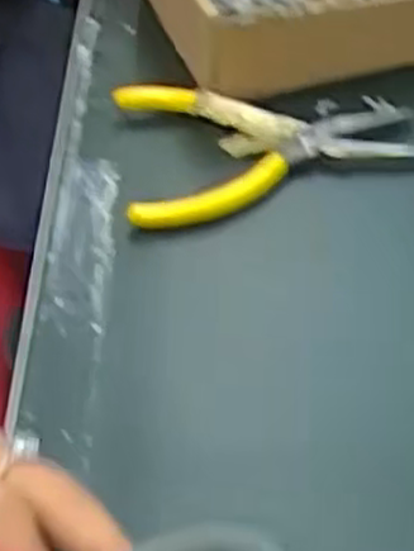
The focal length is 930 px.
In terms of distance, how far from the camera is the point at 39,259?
0.417m

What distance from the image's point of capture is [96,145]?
0.464m

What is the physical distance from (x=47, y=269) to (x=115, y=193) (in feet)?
0.173

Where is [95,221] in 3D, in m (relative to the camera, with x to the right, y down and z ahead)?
(-0.050, -0.025, 0.427)

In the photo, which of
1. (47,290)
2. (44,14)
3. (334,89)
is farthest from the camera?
(44,14)

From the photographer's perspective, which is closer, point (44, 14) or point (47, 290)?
point (47, 290)

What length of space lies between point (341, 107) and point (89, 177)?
0.441 feet

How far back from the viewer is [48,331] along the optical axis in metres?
0.390

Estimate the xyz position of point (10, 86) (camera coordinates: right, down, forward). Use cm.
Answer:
(-14.6, -14.1, 71.0)

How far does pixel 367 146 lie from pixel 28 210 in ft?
1.241

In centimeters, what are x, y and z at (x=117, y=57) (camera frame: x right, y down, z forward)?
(-4.8, -11.8, 50.9)

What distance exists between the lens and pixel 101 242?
41.7cm

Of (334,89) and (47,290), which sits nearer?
(47,290)

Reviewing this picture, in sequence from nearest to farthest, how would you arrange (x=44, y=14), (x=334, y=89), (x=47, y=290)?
(x=47, y=290) → (x=334, y=89) → (x=44, y=14)

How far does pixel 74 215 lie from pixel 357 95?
0.161 meters

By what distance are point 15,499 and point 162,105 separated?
25.8cm

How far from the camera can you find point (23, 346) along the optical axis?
1.338 ft

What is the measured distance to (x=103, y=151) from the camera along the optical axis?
0.461 m

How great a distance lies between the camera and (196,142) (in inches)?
18.31

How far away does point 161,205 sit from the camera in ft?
1.379

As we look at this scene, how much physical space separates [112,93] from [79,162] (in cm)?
4.6

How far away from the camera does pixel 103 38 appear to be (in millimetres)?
521
